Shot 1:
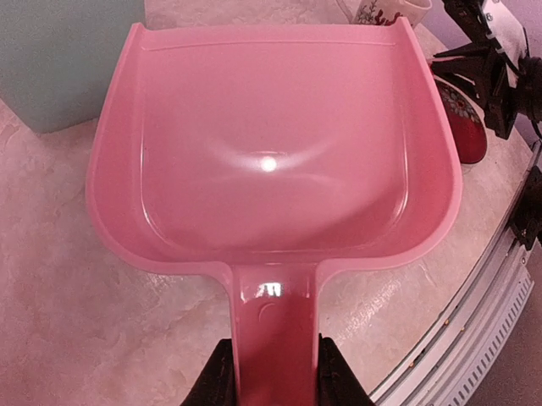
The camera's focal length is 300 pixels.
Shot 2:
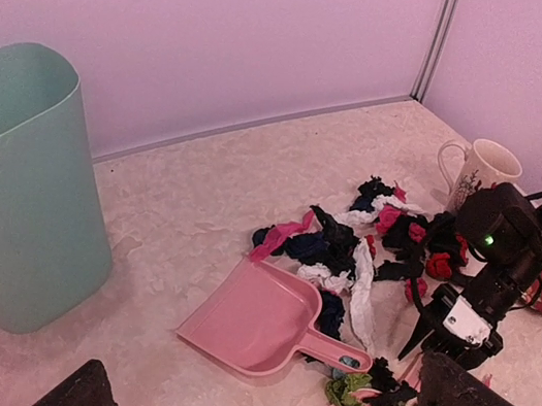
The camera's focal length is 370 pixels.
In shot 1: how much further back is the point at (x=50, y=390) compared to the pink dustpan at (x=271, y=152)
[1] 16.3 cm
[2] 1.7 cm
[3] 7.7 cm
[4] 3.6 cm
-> 3
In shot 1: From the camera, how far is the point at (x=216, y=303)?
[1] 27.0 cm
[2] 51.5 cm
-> 1
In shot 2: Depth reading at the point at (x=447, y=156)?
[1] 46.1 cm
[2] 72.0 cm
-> 2
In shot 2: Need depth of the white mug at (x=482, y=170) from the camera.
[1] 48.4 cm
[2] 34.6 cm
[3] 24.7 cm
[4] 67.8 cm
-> 1
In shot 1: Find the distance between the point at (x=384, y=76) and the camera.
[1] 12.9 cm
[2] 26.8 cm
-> 1
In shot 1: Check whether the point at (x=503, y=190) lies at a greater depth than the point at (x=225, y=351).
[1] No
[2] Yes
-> 2
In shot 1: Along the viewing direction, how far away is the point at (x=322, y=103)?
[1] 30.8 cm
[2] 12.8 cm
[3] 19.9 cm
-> 2
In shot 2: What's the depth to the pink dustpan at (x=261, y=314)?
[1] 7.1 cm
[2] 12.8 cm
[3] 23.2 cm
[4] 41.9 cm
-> 4
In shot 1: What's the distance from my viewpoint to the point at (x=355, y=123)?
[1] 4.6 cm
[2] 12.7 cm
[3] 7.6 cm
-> 2
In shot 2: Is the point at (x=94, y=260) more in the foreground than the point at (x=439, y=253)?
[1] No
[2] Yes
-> 2
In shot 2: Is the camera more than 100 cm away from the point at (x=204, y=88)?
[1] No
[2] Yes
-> 1
